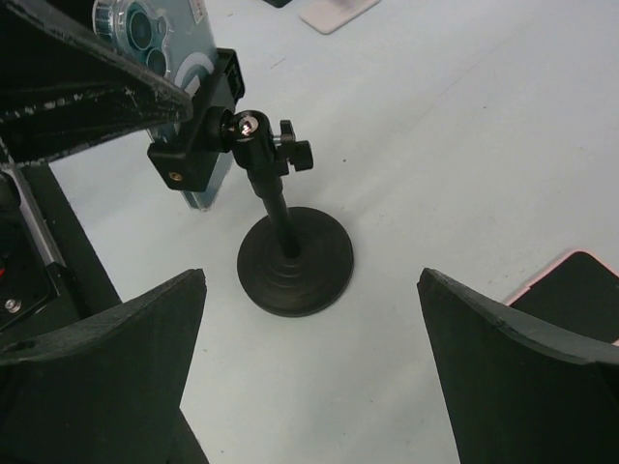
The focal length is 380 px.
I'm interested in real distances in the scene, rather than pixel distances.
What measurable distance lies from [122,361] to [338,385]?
10.35 inches

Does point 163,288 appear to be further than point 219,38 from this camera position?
No

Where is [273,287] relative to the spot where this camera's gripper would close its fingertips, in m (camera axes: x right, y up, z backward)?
(-0.036, -0.032, -0.202)

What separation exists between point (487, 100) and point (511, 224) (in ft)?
0.532

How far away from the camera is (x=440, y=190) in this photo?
391 mm

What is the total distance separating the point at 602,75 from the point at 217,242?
472 millimetres

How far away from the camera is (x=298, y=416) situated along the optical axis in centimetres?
31.5

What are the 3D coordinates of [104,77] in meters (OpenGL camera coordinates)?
(-0.088, 0.066, -0.158)

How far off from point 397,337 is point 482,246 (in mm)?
120

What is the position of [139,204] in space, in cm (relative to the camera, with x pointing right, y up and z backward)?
(-20.0, 3.5, -43.1)

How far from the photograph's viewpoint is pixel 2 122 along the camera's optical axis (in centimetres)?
15.1

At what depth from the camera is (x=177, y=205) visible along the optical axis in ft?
1.393

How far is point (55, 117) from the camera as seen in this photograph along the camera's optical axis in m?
0.160

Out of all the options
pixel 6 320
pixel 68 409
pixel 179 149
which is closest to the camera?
pixel 68 409

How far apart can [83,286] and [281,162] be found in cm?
29.0

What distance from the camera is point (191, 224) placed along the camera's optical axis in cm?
41.2

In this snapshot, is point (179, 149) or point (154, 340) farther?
point (179, 149)

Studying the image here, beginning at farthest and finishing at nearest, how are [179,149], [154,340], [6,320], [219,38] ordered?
[219,38] → [6,320] → [179,149] → [154,340]

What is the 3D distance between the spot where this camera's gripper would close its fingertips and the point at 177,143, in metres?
0.101

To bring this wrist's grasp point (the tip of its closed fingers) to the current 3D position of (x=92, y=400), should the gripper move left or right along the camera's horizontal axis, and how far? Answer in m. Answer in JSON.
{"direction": "left", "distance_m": 0.044}

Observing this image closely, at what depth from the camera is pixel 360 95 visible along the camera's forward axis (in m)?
0.462

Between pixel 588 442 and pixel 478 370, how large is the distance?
1.37 inches

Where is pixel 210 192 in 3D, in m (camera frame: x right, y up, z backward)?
(-0.060, 0.024, -0.221)

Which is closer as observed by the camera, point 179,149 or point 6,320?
point 179,149

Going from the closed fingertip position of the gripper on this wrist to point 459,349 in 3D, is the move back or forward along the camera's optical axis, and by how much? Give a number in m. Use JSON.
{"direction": "back", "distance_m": 0.041}

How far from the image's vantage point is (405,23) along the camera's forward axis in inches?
20.01

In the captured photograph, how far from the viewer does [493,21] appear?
0.488 m
